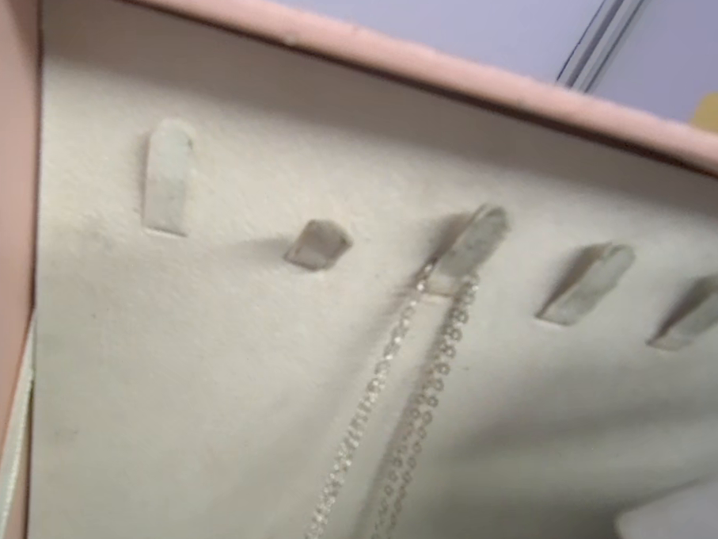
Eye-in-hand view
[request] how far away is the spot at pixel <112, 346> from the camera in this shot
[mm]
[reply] 86 millimeters.
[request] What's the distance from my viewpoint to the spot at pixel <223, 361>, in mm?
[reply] 93 millimeters.
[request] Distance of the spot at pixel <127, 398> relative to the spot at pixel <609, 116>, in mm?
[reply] 86 millimeters.
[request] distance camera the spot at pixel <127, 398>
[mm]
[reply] 92 millimeters.
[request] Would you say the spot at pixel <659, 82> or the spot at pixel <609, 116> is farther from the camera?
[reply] The spot at pixel <659, 82>.
